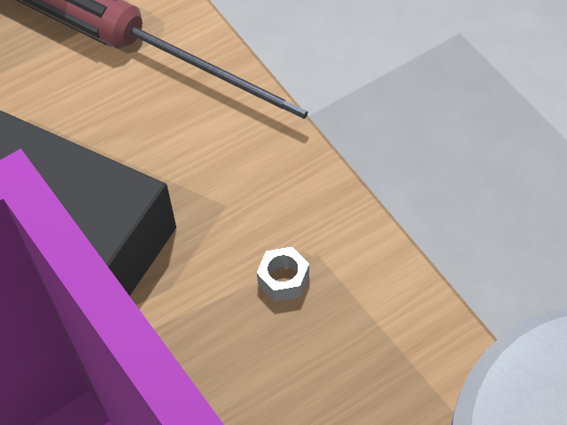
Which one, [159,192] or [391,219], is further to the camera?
[391,219]

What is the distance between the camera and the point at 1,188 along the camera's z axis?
0.937ft

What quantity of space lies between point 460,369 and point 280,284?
0.067 m

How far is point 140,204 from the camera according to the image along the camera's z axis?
1.276 feet

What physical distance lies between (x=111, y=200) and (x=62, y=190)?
1.8 cm

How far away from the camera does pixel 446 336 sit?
1.284 ft

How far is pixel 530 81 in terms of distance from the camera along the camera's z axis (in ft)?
4.729

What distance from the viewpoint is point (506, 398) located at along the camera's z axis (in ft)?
0.856

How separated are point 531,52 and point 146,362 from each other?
4.198 ft

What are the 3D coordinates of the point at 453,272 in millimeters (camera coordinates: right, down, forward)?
(193, 68, 1298)

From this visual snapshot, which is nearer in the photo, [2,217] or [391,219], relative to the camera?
[2,217]

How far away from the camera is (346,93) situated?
4.731ft

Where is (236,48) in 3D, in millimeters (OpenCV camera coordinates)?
(-19, -67, 464)

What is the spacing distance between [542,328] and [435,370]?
118 millimetres

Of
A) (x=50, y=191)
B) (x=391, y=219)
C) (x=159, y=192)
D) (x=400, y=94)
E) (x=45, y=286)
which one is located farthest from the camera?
(x=400, y=94)

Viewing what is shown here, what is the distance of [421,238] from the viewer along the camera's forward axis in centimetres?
132.3

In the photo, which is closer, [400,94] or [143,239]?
[143,239]

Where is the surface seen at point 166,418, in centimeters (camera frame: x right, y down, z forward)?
(-2.6, 4.5, 25.1)

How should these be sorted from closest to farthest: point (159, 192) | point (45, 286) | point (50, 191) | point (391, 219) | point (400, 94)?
point (50, 191), point (45, 286), point (159, 192), point (391, 219), point (400, 94)

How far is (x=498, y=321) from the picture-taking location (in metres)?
1.262

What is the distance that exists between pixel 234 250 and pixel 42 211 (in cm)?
13.9

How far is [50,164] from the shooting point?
399mm
